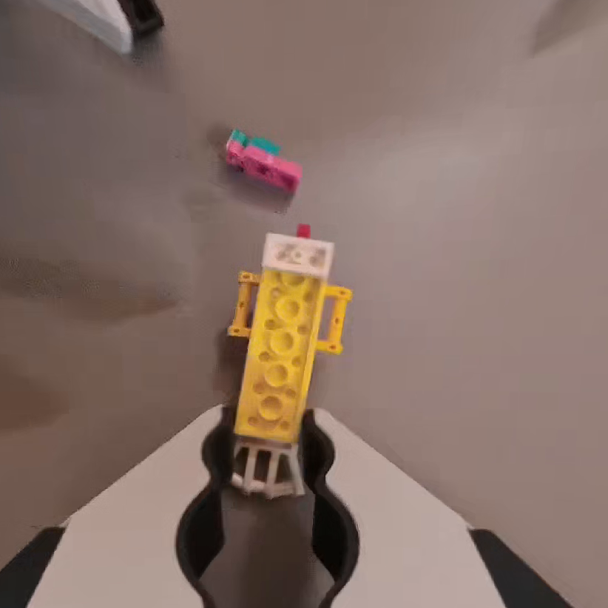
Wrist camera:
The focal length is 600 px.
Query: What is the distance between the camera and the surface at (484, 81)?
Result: 21.4cm.
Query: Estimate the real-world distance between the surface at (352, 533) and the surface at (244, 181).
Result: 12.0cm.
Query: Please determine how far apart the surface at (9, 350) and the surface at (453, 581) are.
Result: 12.4cm.
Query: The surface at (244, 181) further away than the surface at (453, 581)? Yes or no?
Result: Yes.
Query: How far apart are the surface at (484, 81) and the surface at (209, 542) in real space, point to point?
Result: 17.2cm.
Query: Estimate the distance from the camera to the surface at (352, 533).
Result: 8.8cm.
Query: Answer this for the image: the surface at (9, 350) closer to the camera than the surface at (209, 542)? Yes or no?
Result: No.
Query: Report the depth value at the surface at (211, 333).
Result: 16.3cm.
